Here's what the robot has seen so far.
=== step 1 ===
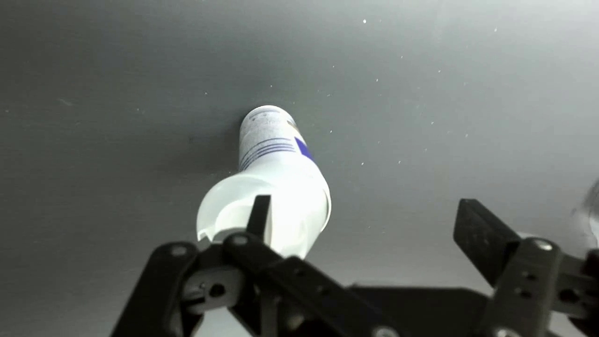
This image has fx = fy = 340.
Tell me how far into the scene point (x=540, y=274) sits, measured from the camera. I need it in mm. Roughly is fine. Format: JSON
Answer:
{"result_mm": 93}
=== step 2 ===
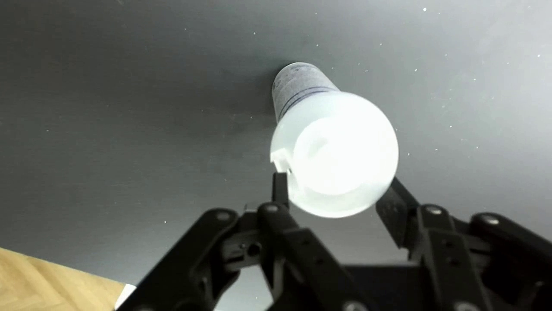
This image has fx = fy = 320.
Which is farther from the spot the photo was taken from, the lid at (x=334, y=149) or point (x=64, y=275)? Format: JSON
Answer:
{"result": "point (x=64, y=275)"}
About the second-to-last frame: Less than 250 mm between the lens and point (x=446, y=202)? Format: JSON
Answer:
{"result": false}
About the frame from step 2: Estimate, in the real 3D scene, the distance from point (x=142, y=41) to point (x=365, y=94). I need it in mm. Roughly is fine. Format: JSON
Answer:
{"result_mm": 244}
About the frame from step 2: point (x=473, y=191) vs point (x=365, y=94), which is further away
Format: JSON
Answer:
{"result": "point (x=473, y=191)"}
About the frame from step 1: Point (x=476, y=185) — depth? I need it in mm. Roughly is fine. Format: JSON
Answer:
{"result_mm": 448}
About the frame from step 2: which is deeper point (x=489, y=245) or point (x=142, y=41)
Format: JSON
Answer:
{"result": "point (x=142, y=41)"}
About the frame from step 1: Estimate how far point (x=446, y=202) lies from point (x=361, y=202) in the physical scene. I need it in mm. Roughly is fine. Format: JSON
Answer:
{"result_mm": 117}
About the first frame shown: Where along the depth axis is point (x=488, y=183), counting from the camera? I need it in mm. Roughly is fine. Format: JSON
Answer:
{"result_mm": 450}
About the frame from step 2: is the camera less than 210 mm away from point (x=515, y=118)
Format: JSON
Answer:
{"result": false}
